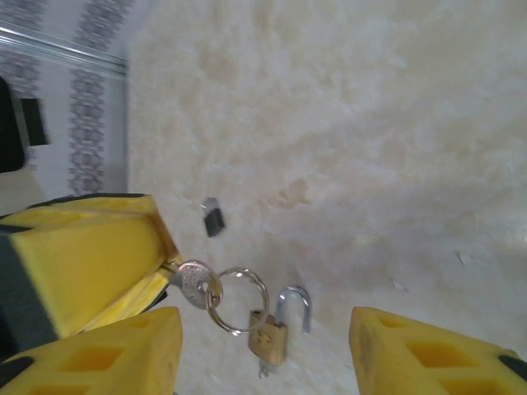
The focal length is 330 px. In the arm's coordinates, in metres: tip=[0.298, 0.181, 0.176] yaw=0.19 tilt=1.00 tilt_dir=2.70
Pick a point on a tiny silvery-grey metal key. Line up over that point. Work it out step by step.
Tiny silvery-grey metal key: at (193, 284)
Spot straight below the gripper: (475, 269)
Error right in the picture ≈ -0.021 m
Error up in the picture ≈ 0.009 m (measured in the arm's xy plane; from this camera angle, the point appears below the landing spot)
Picture right, in the arm's axes = (cos(yaw), sin(yaw)) = (cos(0.19), sin(0.19)) = (0.982, 0.189)
Picture up, in the arm's axes = (-sin(yaw), cos(yaw)) = (-0.189, 0.982)
Move = error right × picture right + error up × picture up = -0.021 × (0.982, 0.189) + 0.009 × (-0.189, 0.982) = (-0.022, 0.005) m
New position = tip + move = (0.298, 0.181) + (-0.022, 0.005) = (0.276, 0.186) m
Length of the move = √((-0.022)² + 0.005²) = 0.023 m
Already lined up (within 0.02 m)? 0.023 ≥ 0.02, so no
